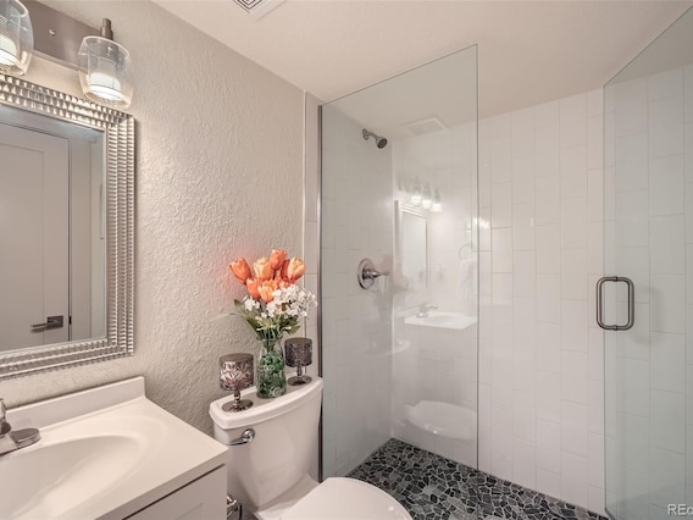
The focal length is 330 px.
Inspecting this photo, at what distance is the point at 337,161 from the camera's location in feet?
6.14

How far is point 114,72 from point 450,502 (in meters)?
2.22

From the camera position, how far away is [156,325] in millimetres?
1180

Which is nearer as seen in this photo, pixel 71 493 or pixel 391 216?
pixel 71 493

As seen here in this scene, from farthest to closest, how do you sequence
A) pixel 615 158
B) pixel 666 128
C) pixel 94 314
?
pixel 615 158, pixel 666 128, pixel 94 314

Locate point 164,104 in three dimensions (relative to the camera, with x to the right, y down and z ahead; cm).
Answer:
(-66, -56, 120)

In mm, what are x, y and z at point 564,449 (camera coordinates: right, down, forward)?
(1235, 1073, 1810)

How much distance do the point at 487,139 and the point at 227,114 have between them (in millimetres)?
1565

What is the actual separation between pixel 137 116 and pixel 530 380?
2310 mm

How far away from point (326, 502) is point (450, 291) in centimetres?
102

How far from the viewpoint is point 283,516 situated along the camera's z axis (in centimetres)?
108

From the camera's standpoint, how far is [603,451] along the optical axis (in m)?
1.71

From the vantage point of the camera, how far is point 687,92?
1.31 m

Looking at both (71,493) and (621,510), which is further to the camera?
(621,510)

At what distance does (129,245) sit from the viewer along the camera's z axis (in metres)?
1.11

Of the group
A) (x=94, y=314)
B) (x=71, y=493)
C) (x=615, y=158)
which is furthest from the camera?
(x=615, y=158)

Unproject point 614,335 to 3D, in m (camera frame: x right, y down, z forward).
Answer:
(1.41, 0.39, 1.67)

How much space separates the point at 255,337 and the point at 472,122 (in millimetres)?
1384

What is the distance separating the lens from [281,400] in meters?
1.19

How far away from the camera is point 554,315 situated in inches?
73.0

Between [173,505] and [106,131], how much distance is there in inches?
42.7

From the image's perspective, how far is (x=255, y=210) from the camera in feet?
4.99

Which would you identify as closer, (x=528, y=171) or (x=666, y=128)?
(x=666, y=128)
